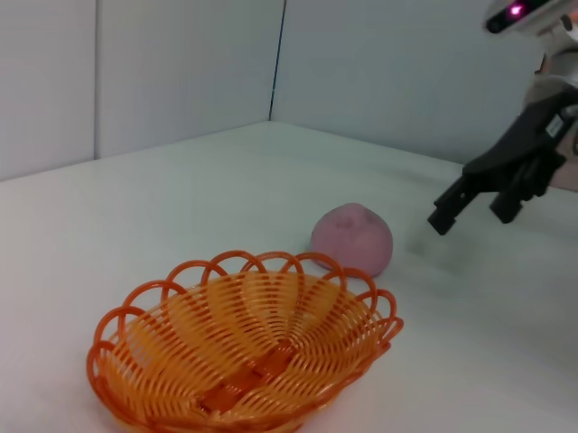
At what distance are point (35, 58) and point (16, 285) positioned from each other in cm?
24.0

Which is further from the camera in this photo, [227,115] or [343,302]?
[227,115]

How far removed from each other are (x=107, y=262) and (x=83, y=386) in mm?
128

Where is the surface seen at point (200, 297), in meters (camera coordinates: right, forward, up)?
(-0.046, 0.303, -0.043)

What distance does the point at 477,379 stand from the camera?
0.319 metres

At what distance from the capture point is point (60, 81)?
0.518 meters

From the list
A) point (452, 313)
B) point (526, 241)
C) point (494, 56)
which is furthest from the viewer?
point (494, 56)

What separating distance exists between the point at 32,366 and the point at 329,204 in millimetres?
348

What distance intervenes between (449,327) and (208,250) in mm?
184

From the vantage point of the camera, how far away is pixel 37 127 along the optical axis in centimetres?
51.1

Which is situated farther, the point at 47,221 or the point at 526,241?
the point at 526,241

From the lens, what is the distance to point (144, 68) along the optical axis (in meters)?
0.608

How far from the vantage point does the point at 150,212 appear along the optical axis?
1.570ft

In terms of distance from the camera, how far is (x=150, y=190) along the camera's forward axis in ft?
1.731

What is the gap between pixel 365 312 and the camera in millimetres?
307

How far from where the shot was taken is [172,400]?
0.835ft

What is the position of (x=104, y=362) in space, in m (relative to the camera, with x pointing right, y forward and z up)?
(-0.078, 0.244, -0.063)

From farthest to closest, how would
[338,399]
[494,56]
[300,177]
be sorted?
[494,56]
[300,177]
[338,399]

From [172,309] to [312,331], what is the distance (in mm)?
82

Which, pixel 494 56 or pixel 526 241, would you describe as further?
pixel 494 56

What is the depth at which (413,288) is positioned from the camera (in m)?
0.415

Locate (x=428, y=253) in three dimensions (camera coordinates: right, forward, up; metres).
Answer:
(0.127, 0.481, -0.031)

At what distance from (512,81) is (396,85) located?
0.521 feet
